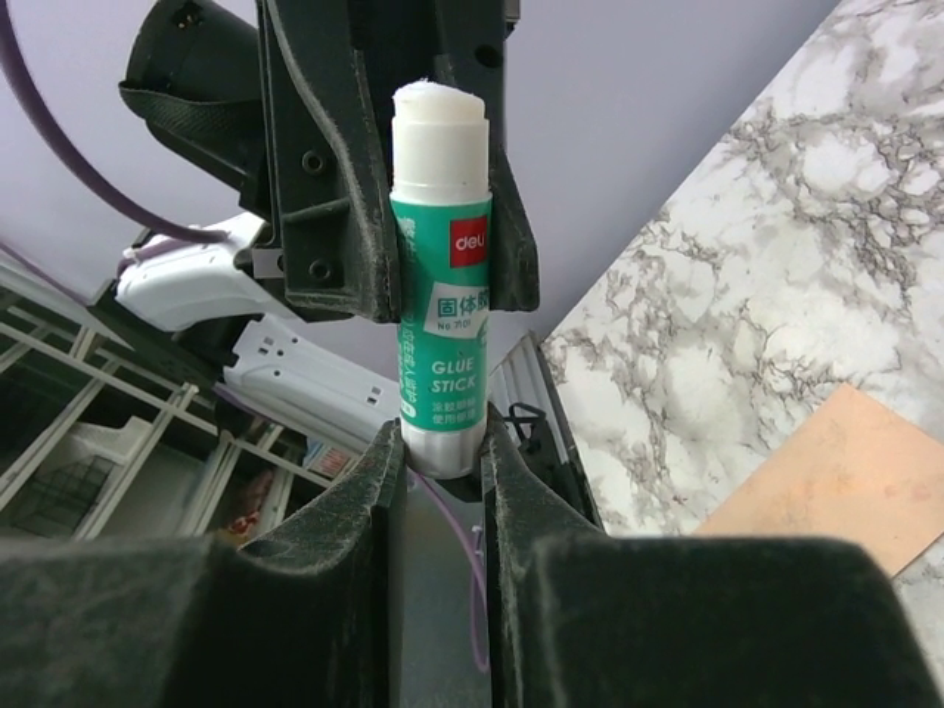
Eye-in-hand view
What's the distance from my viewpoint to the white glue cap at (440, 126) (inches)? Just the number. 3.8
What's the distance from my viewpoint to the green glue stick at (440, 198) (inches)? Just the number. 4.0
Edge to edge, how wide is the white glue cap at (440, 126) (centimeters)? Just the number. 1.7
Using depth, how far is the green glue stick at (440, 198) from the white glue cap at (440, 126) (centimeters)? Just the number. 1.2
